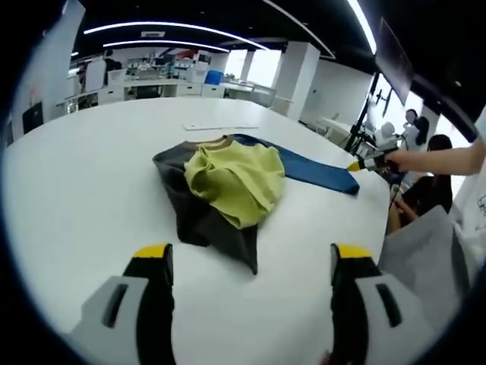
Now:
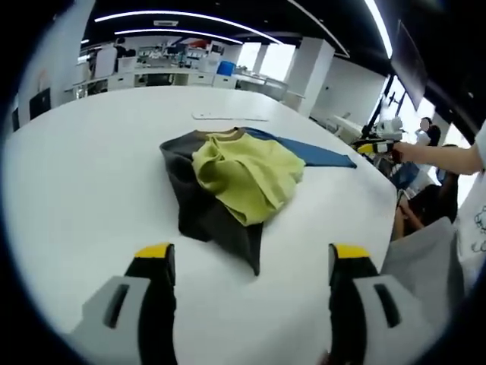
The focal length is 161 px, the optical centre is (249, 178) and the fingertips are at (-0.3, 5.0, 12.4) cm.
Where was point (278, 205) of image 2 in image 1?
[269, 207]
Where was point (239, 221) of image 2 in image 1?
[233, 225]
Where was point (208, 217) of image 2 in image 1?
[205, 224]
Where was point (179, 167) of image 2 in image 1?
[173, 178]
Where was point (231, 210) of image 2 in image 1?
[225, 215]
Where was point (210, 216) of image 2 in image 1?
[207, 222]
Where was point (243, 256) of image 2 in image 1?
[241, 258]
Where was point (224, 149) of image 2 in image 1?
[213, 158]
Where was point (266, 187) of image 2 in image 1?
[256, 191]
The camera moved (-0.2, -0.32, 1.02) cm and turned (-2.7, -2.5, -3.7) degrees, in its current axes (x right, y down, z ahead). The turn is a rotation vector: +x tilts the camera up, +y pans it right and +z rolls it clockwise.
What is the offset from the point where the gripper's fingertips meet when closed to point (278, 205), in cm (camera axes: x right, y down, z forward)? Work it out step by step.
In image 1: (269, 207)
Lens distortion: small
Without the rotation = (269, 207) rotated by (2.7, 2.5, 3.7) degrees = (274, 201)
Disparity in x = 274 − 278 = -4 px, too small to triangulate
Depth by eye ≈ 22.1 cm
Right of the camera = (x − centre x) × depth ÷ focal length = (278 − 249) × 22.1 ÷ 161 = 4.0 cm
Down from the camera = (y − centre y) × depth ÷ focal length = (205 − 178) × 22.1 ÷ 161 = 3.7 cm
From the fingertips = (right, down, depth) − fingertips = (4.0, 3.7, 22.1) − (-0.3, 5.0, 12.4) = (4.3, -1.3, 9.7) cm
Is that point where the fingertips would close? no
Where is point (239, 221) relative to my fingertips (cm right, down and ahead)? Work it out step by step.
In image 1: (233, 225)
Lens distortion: small
Without the rotation = (233, 225) rotated by (2.7, 2.5, 3.7) degrees = (238, 216)
Disparity in y = 216 − 221 = -5 px, too small to triangulate
Depth by eye ≈ 19.5 cm
Right of the camera ≈ -1.3 cm
Down from the camera ≈ 5.4 cm
From the fingertips = (right, down, depth) − fingertips = (-1.3, 5.4, 19.5) − (-0.3, 5.0, 12.4) = (-1.0, 0.4, 7.1) cm
Is that point where the fingertips would close? no
